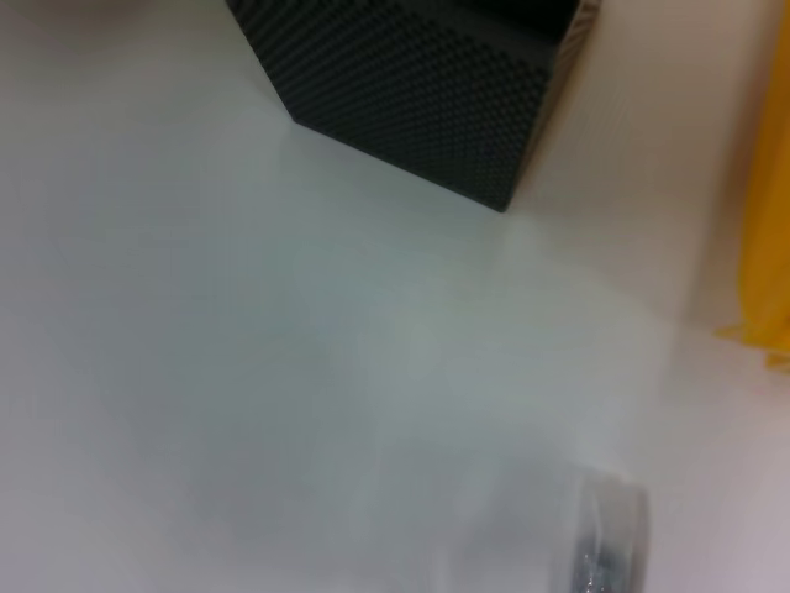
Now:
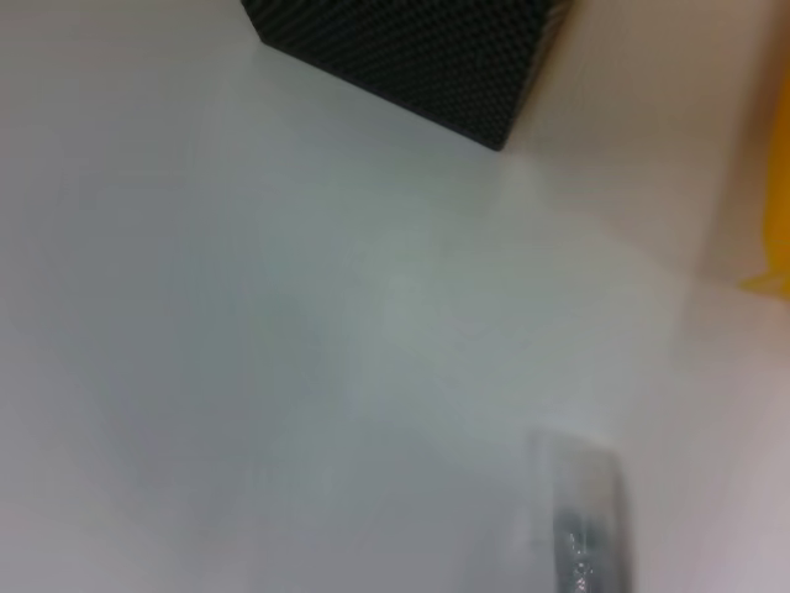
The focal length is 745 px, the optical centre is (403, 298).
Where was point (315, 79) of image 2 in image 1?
[341, 151]
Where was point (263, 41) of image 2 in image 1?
[295, 120]
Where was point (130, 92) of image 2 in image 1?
[180, 162]
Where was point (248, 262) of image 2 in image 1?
[282, 311]
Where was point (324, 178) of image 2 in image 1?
[348, 237]
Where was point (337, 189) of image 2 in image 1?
[360, 246]
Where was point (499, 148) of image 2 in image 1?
[503, 210]
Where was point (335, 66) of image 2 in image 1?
[358, 140]
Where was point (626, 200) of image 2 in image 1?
[616, 256]
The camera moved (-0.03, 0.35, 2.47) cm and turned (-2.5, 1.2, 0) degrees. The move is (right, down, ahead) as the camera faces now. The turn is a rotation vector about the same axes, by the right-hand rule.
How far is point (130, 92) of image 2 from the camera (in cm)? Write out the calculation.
Same point in image 1: (180, 162)
Lens distortion: small
With the camera's turn undone = (180, 162) rotated by (2.5, -1.2, 0) degrees = (161, 127)
Parallax in y = 127 - 92 = 35 px
Pixels from centre = 127 - 298 = -171 px
Depth = (focal length * move down - pixels from centre * move ahead) / parallax = (745 * 0.35 - (-171) * 2.47) / 35 = (260.75 - (-422.37)) / 35 = 683.12 / 35 = 19.5 cm
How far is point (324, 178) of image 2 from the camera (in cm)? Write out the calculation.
Same point in image 1: (348, 237)
Lens distortion: small
With the camera's turn undone = (348, 237) rotated by (2.5, -1.2, 0) degrees = (332, 204)
Parallax in y = 204 - 178 = 26 px
Pixels from centre = 204 - 298 = -94 px
Depth = (focal length * move down - pixels from centre * move ahead) / parallax = (745 * 0.35 - (-94) * 2.47) / 26 = (260.75 - (-232.18)) / 26 = 492.93 / 26 = 19.0 cm
